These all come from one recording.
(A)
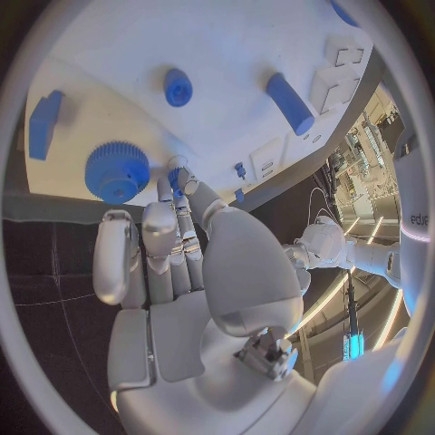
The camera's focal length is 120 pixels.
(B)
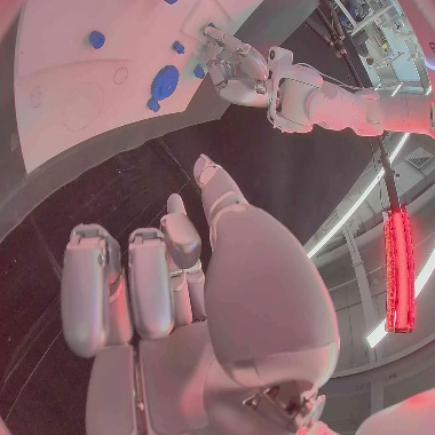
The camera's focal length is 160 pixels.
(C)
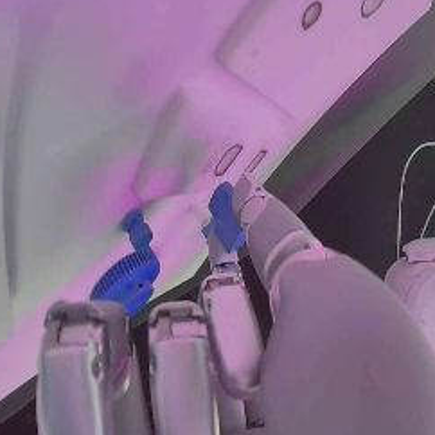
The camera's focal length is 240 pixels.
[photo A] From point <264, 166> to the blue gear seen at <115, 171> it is 23 centimeters.
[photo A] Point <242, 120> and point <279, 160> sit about 16 centimeters from each other.
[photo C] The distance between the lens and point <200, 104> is 11 centimeters.
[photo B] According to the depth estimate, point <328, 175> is 103 centimeters from the camera.
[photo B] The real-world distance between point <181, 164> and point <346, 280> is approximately 299 centimeters.
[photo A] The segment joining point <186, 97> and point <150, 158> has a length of 7 centimeters.
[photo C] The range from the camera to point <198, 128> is 12 centimeters.
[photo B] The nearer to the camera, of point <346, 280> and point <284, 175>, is point <284, 175>.
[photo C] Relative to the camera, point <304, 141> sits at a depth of 26 centimeters.
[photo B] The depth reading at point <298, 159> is 101 centimeters.
